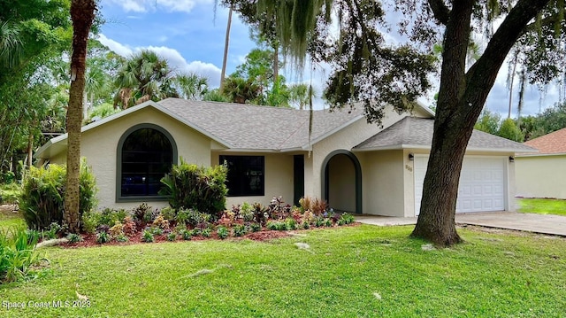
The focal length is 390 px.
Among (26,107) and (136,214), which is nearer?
(136,214)

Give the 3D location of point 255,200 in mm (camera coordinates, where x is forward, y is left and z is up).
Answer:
(14234, 1010, -1507)

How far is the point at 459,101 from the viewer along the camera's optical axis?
7.44 metres

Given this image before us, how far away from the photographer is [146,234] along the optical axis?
328 inches

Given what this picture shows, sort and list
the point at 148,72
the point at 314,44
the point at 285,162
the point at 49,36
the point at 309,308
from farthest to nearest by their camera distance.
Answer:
the point at 148,72, the point at 285,162, the point at 49,36, the point at 314,44, the point at 309,308

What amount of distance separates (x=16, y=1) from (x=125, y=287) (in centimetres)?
1072

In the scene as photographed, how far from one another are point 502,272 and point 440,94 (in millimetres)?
3499

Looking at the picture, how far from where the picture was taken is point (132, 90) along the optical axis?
70.4 feet

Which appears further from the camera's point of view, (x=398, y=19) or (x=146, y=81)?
(x=146, y=81)

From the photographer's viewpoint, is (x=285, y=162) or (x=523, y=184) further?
(x=523, y=184)

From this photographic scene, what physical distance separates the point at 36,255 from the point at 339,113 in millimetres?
11921

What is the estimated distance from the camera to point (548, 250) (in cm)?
767

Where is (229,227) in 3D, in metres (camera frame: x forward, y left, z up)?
(9.87, 1.34, -1.71)

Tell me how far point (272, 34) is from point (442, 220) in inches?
221

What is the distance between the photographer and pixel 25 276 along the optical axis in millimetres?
5188

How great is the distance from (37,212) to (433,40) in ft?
33.6

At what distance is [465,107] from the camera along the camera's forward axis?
730 cm

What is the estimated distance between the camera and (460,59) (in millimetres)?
7590

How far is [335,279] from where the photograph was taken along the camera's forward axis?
5504 millimetres

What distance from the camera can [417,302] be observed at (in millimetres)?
4891

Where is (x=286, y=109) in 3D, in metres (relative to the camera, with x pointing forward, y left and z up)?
(18.38, -0.14, 2.32)

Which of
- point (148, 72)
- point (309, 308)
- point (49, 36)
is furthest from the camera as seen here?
point (148, 72)

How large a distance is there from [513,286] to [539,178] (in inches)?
780
